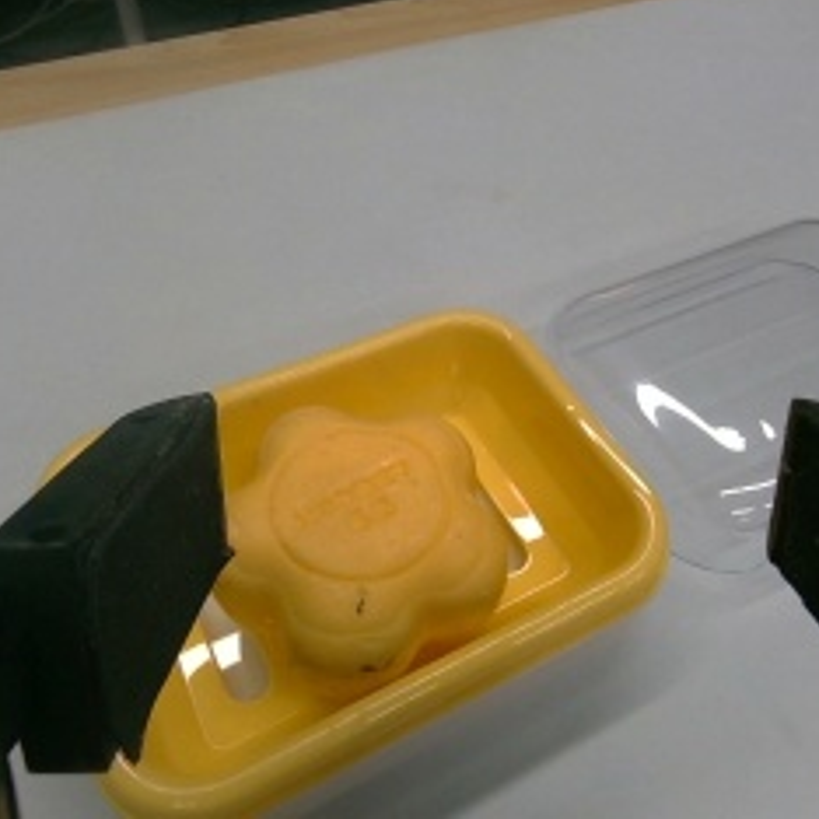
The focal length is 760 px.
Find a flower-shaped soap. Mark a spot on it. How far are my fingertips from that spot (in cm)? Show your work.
Where the fingertips would meet: at (488, 450), depth ≈ 11.4 cm
Flower-shaped soap: at (365, 579), depth ≈ 14.8 cm
Ahead = object depth - fingertip depth = 14.8 - 11.4 = 3.4 cm
Right of the fingertips ≈ -2.1 cm
Down from the fingertips ≈ 2.7 cm
Distance = √(ahead² + right² + down²) = √(3.4² + (-2.1)² + 2.7²) = 4.8 cm
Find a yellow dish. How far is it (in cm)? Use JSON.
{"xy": [250, 768], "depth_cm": 13.5}
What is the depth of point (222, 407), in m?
0.186
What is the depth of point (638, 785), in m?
0.171
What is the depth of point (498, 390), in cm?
21.2
